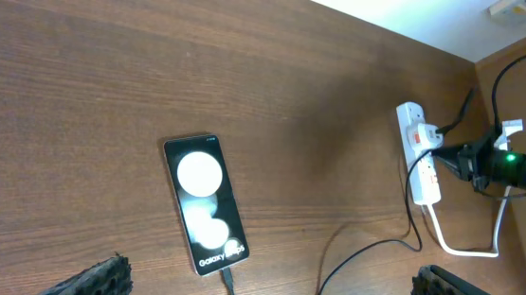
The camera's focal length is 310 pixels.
Q1. Before I do anything, I need to know how wide the phone is. I need it in inches. Reply in plain English.
A1. My estimate is 2.7 inches.

Q2. The phone, length end to end? I need it in inches. Reply in plain English.
A2. Roughly 6.5 inches.

